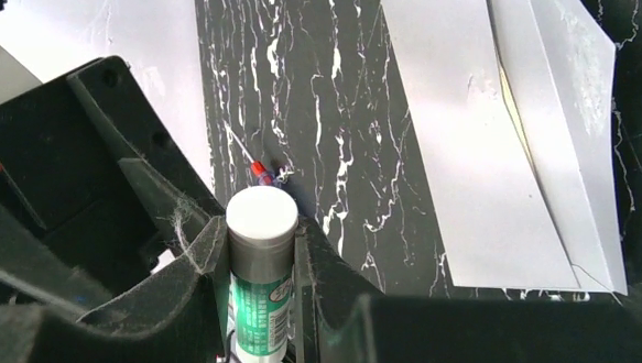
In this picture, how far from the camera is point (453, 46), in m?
About 0.305m
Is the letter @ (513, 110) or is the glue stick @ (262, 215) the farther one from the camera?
The letter
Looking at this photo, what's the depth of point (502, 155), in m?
About 0.289m
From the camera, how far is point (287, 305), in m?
About 0.157m
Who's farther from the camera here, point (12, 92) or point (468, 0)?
Point (468, 0)
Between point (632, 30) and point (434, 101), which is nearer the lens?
Point (632, 30)
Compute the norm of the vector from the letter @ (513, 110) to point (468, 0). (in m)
About 0.072m
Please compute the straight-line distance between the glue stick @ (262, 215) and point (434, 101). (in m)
About 0.226m
